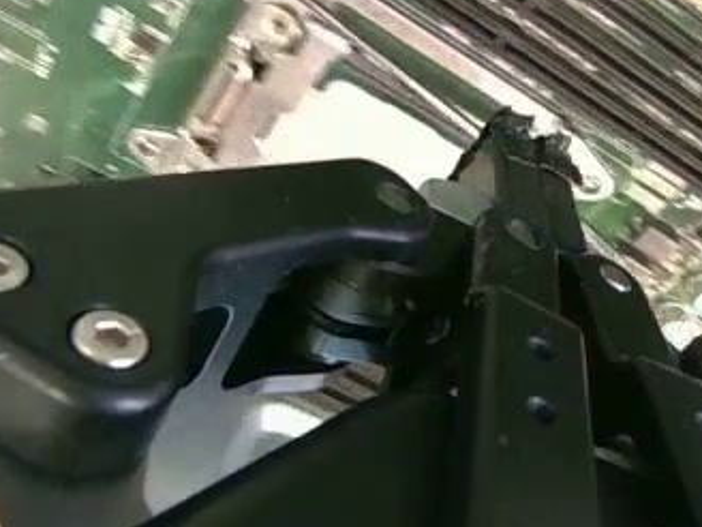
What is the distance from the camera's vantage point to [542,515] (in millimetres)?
69

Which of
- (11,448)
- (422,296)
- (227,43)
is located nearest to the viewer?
(11,448)

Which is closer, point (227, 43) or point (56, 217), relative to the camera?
point (56, 217)

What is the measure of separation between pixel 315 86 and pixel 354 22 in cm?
1.7

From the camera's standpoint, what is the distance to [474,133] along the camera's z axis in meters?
0.192

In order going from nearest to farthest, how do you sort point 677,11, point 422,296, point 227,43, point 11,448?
point 11,448 < point 422,296 < point 677,11 < point 227,43

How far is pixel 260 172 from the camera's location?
0.103 meters

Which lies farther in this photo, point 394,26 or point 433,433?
point 394,26

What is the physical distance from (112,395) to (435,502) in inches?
1.12

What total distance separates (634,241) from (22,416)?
0.167m

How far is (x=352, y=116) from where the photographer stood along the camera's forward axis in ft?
0.628

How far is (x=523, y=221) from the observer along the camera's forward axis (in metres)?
0.122

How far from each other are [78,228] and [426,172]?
0.123 meters

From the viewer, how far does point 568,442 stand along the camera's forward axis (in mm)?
79

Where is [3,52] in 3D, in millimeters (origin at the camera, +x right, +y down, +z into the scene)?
(-80, -49, 206)

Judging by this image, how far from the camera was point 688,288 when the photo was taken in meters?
0.212

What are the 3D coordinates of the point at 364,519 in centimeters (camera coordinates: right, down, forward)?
(0.1, 2.1, 7.1)

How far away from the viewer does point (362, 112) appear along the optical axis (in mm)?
190

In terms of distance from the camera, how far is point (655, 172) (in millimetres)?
195

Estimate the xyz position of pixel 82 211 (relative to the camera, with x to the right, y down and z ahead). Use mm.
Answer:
(-26, -5, 86)

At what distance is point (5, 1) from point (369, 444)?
0.528 ft

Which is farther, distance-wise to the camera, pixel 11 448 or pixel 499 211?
pixel 499 211

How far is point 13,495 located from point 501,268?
6.1 centimetres
